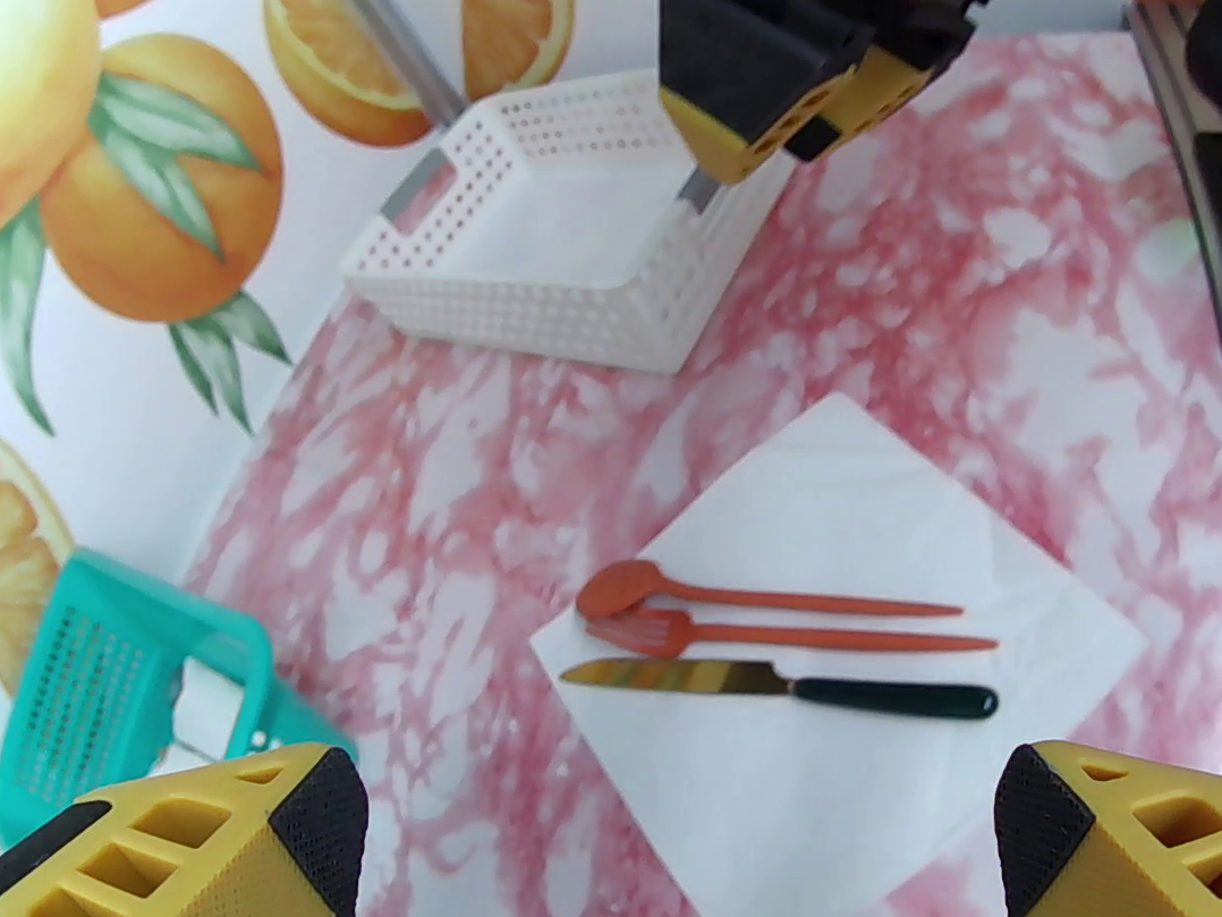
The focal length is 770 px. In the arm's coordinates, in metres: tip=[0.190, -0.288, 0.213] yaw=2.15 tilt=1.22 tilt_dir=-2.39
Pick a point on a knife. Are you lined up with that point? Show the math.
Knife: at (764, 680)
Where the gripper would land if it went straight down: (884, 873)
Error right in the image ≈ -0.040 m
Error up in the image ≈ 0.089 m
Image right, in the arm's axes = (cos(yaw), sin(yaw)) = (cos(2.15), sin(2.15)) = (-0.547, 0.837)
Image up, in the arm's axes = (-sin(yaw), cos(yaw)) = (-0.837, -0.547)
Move = error right × image right + error up × image up = -0.040 × (-0.547, 0.837) + 0.089 × (-0.837, -0.547) = (-0.053, -0.082) m
Target = tip + move = (0.190, -0.288) + (-0.053, -0.082) = (0.137, -0.370) m
Distance to move = √((-0.053)² + (-0.082)²) = 0.098 m
Lined up (within 0.02 m)? 0.098 ≥ 0.02, so no
